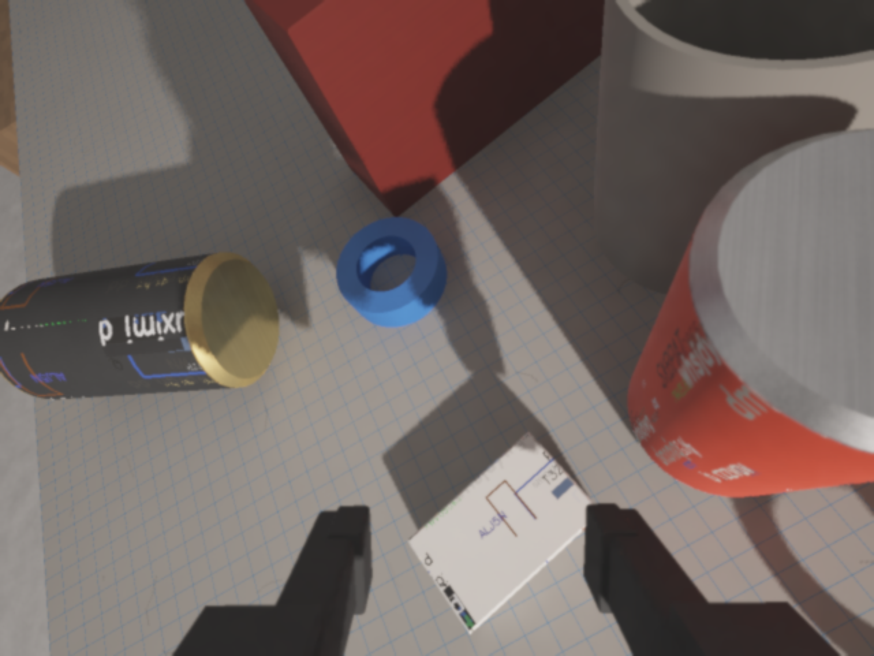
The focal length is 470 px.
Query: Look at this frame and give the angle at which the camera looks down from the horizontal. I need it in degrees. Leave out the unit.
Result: 63
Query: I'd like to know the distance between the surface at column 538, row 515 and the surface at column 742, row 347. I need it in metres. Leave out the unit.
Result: 0.113
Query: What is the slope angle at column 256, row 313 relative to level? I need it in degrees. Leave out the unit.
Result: 90
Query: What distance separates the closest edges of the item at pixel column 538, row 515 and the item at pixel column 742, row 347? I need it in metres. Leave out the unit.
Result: 0.029
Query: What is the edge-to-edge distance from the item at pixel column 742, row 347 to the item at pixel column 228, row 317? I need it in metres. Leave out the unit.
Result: 0.172
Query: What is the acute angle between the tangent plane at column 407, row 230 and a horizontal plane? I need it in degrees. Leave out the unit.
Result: 1
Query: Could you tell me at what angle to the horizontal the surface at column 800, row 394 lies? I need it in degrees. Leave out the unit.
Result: 44
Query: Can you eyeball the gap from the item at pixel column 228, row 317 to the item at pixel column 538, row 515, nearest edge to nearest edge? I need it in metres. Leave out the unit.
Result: 0.107
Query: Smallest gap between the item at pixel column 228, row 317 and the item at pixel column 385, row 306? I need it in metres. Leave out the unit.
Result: 0.039
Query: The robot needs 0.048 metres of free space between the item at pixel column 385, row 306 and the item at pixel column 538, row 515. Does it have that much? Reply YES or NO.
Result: YES.
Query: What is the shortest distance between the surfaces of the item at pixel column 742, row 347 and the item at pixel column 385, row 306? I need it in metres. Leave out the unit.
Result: 0.098
